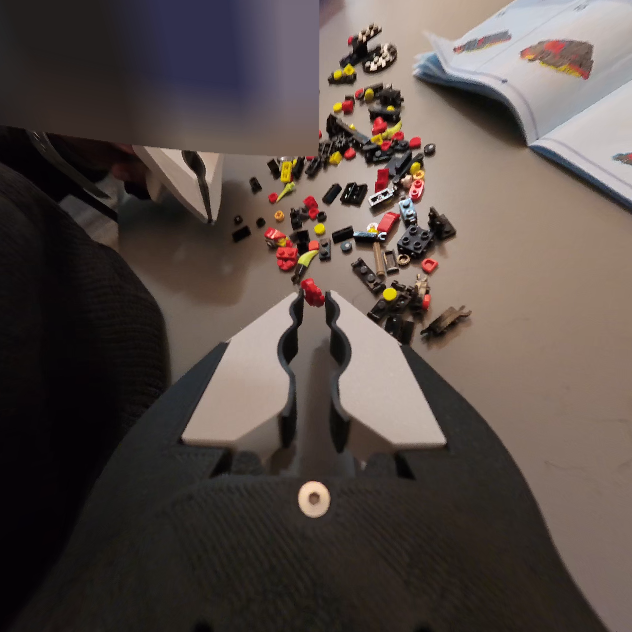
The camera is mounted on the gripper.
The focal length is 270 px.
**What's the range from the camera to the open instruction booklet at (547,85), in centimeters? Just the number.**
16.0

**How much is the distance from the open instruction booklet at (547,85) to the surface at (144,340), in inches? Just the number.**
12.5

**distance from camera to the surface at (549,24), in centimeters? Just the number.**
17.3

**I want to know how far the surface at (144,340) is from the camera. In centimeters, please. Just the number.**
20.5

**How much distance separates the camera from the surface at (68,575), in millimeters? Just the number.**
44

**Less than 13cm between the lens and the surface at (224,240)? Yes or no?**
no

